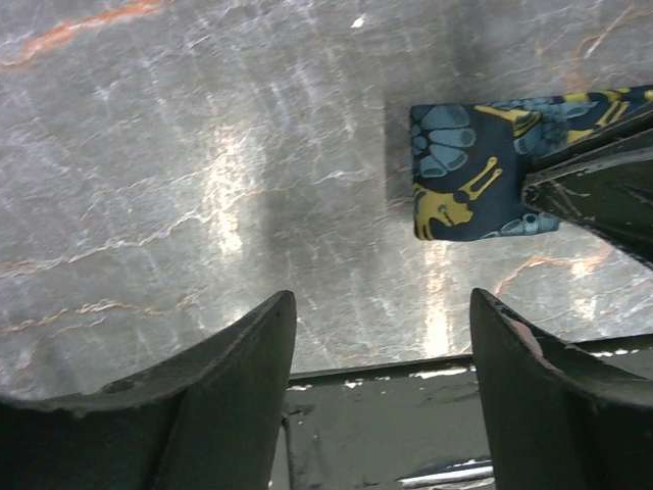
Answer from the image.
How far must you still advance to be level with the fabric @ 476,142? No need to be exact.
7 cm
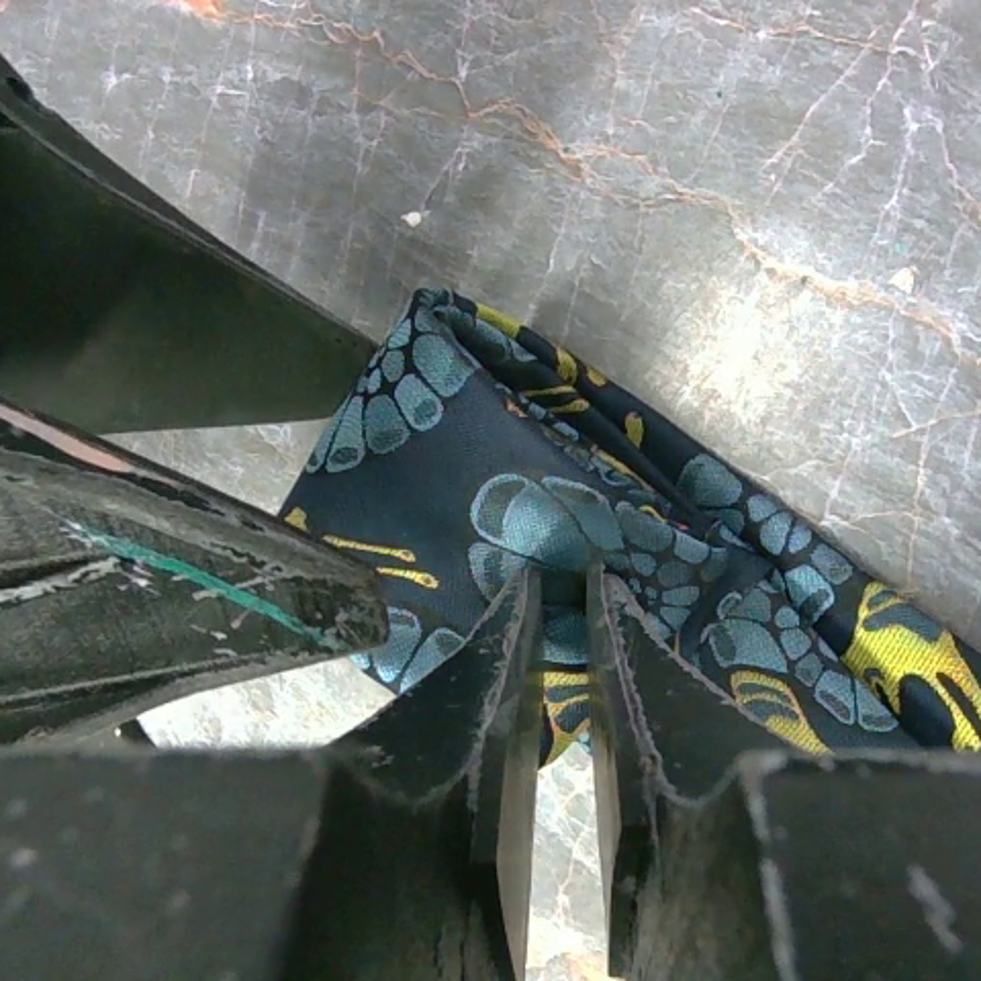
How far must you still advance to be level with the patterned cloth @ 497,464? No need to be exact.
1 cm
